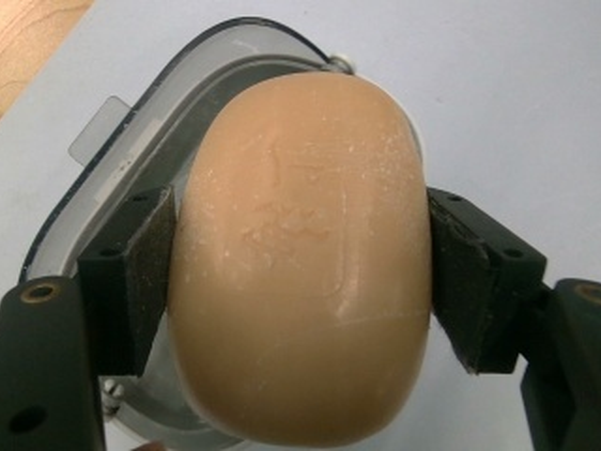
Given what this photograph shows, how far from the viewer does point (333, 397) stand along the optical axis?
7.7cm

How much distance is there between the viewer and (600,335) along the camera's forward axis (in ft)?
0.214

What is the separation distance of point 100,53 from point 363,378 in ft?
0.582

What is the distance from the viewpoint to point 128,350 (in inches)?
2.96

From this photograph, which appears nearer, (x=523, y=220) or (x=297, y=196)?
(x=297, y=196)

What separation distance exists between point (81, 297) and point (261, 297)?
33 millimetres

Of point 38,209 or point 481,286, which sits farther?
point 38,209

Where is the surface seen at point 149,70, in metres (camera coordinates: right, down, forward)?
(-0.068, -0.070, 0.177)

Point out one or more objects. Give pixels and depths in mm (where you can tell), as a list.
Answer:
- clear oval dish (151,132)
- tan soap bar (301,258): 80 mm

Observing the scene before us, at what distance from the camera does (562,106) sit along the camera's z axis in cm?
18.9

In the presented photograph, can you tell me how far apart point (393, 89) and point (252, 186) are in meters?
0.124

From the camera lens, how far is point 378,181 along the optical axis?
0.088 meters

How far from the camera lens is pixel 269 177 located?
0.281 ft

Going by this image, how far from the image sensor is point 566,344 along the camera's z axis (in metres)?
0.067

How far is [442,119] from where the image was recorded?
184mm

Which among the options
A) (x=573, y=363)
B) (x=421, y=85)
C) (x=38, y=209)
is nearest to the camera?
(x=573, y=363)

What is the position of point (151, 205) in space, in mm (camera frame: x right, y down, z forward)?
(-34, -4, 90)

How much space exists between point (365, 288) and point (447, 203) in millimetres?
34
